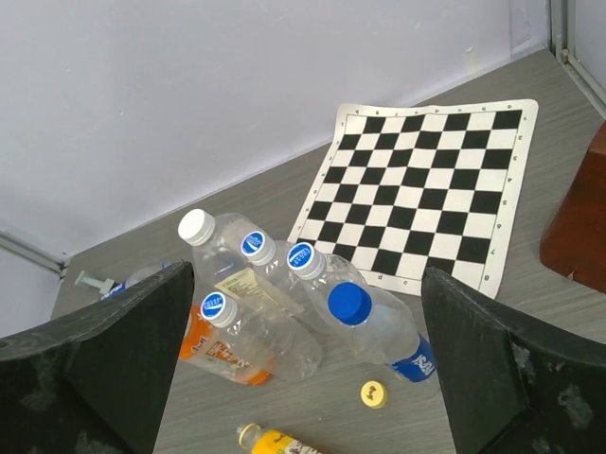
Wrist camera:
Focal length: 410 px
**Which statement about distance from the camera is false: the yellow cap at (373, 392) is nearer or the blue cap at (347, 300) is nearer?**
the yellow cap is nearer

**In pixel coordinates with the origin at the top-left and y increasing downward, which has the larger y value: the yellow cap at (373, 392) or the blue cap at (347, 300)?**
the yellow cap

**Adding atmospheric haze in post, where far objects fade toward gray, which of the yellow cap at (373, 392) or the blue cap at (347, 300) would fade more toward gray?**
the yellow cap

